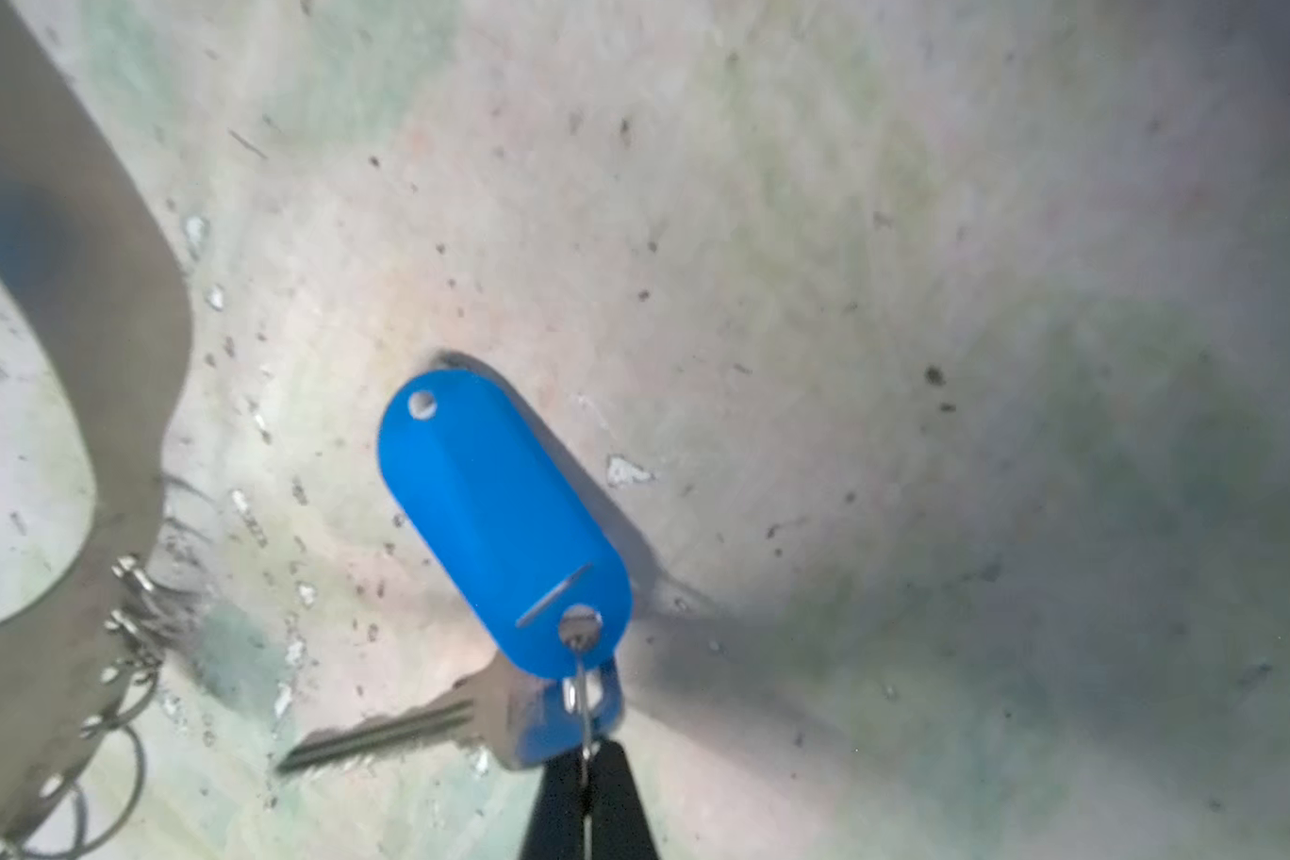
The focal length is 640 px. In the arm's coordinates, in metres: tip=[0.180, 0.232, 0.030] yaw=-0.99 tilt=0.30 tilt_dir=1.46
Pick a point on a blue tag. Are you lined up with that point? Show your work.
Blue tag: at (500, 523)
Going straight down, the gripper lands at: (595, 691)
Gap right in the image ≈ -0.013 m
Gap up in the image ≈ 0.033 m
Image right, in the arm's axes = (cos(yaw), sin(yaw)) = (cos(-0.99), sin(-0.99)) = (0.549, -0.836)
Image up, in the arm's axes = (-sin(yaw), cos(yaw)) = (0.836, 0.549)
Move = gap right · image right + gap up · image up = -0.013 · (0.549, -0.836) + 0.033 · (0.836, 0.549) = (0.020, 0.029) m
Target = tip + move = (0.180, 0.232) + (0.020, 0.029) = (0.200, 0.261) m
Length of the move = √(0.020² + 0.029²) = 0.035 m
Lined up (within 0.02 m)? 0.035 ≥ 0.02, so no
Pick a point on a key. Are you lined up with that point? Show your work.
Key: at (405, 726)
Going straight down, the gripper lands at: (595, 691)
Gap right in the image ≈ -0.037 m
Gap up in the image ≈ -0.013 m
Image right, in the arm's axes = (cos(yaw), sin(yaw)) = (cos(-0.99), sin(-0.99)) = (0.549, -0.836)
Image up, in the arm's axes = (-sin(yaw), cos(yaw)) = (0.836, 0.549)
Move = gap right · image right + gap up · image up = -0.037 · (0.549, -0.836) + (-0.013) · (0.836, 0.549) = (-0.031, 0.024) m
Target = tip + move = (0.180, 0.232) + (-0.031, 0.024) = (0.149, 0.256) m
Length of the move = √((-0.031)² + 0.024²) = 0.039 m
Lined up (within 0.02 m)? 0.039 ≥ 0.02, so no
